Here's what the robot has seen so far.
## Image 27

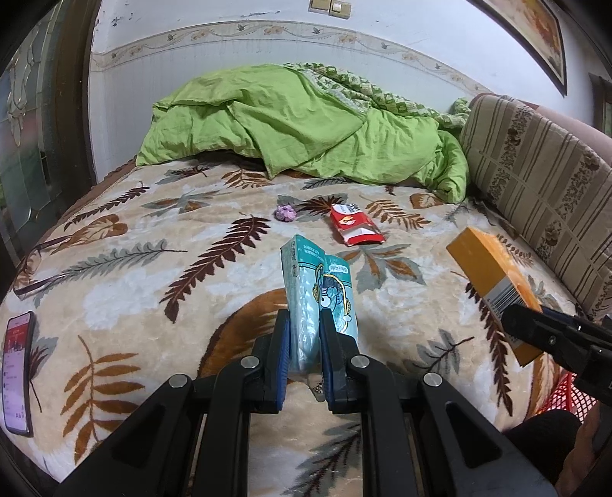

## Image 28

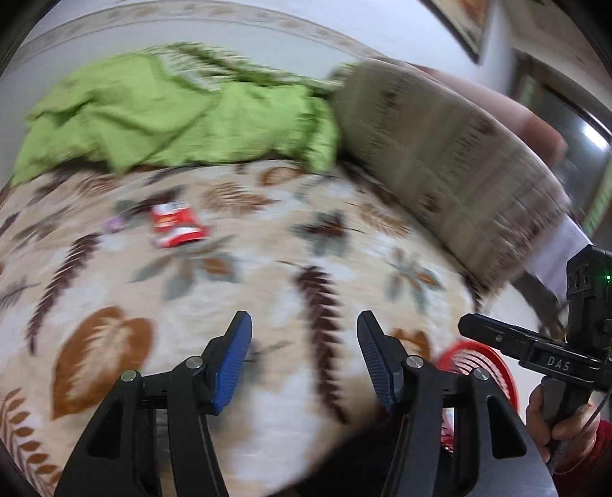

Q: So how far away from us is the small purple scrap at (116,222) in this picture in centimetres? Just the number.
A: 31.3
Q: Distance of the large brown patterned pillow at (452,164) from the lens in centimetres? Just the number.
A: 46.7
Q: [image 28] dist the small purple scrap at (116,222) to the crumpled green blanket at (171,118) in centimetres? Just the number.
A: 32.4
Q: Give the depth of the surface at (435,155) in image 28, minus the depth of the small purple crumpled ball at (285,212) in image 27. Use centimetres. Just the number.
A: 11.3
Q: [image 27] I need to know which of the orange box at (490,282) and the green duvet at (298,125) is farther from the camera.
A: green duvet
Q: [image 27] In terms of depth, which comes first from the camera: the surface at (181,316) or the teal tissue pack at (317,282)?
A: teal tissue pack at (317,282)
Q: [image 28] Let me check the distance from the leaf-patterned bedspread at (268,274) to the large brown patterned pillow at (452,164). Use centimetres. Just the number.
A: 49.5
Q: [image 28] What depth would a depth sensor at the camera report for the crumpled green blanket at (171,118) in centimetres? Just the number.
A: 46.2
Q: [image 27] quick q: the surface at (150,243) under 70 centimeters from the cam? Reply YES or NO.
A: YES
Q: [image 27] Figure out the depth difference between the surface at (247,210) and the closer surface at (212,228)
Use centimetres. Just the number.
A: 6.1
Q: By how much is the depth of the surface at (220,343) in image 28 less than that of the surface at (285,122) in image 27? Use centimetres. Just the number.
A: 44.1
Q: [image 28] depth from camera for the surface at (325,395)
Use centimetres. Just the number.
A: 21.7
